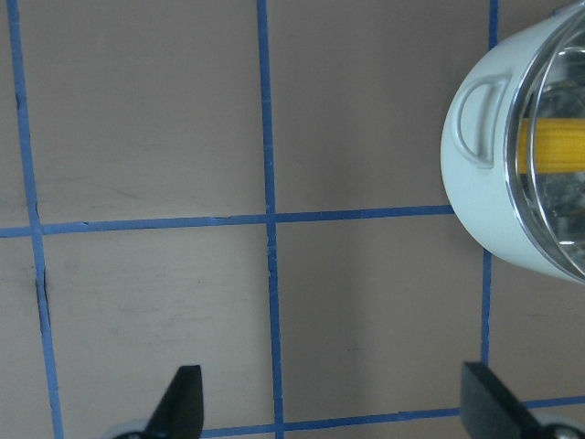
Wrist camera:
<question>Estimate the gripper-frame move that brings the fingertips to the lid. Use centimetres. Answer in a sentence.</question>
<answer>The gripper-frame move from the fingertips to the lid is 20.8 centimeters right, 8.5 centimeters up and 22.0 centimeters forward.</answer>
